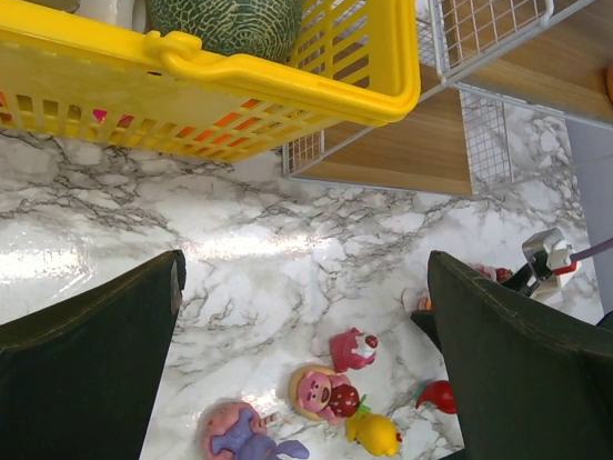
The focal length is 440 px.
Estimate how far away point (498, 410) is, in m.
0.091
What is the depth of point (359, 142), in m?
0.537
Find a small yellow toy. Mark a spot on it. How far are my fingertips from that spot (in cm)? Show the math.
Where the fingertips would meet: pixel (304, 260), depth ≈ 14.9 cm
Small yellow toy: pixel (375, 432), depth ≈ 43.3 cm
Forward = object depth - fingertip depth = 43.3 - 14.9 = 28.4 cm
Right of the fingertips ≈ 6.0 cm
Down from the fingertips ≈ 20.9 cm
Straight-line distance = √(forward² + right² + down²) = √(28.4² + 6.0² + 20.9²) = 35.8 cm
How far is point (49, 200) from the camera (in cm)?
36.6
